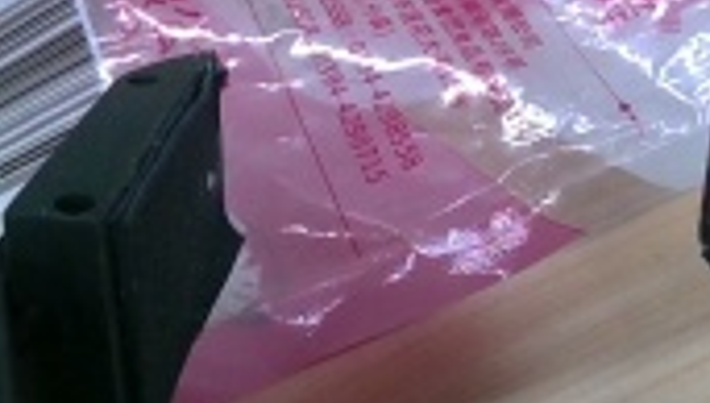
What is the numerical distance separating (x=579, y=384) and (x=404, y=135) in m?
0.044

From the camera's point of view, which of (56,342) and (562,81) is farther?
(562,81)

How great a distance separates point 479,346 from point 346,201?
0.101ft

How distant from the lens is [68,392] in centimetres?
7.5

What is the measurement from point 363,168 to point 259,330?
26mm

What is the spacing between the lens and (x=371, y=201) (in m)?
0.123

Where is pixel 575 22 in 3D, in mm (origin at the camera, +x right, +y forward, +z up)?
(33, 133, 27)

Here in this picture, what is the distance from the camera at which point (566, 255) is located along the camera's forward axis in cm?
14.1

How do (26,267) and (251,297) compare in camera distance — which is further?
(251,297)

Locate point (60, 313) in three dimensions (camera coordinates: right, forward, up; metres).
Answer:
(-0.023, 0.073, -0.009)

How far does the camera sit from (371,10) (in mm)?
133

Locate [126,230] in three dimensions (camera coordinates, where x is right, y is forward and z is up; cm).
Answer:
(-1.8, 7.2, -0.2)

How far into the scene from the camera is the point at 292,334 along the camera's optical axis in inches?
4.86

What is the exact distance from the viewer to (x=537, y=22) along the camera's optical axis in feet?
0.438

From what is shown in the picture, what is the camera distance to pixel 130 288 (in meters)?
0.073

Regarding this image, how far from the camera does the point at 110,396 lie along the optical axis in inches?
2.95

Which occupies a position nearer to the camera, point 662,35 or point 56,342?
point 56,342

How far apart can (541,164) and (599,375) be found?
1.30 inches

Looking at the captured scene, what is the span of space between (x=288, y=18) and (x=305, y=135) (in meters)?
0.019

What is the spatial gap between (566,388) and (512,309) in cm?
1.4

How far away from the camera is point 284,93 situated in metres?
0.127
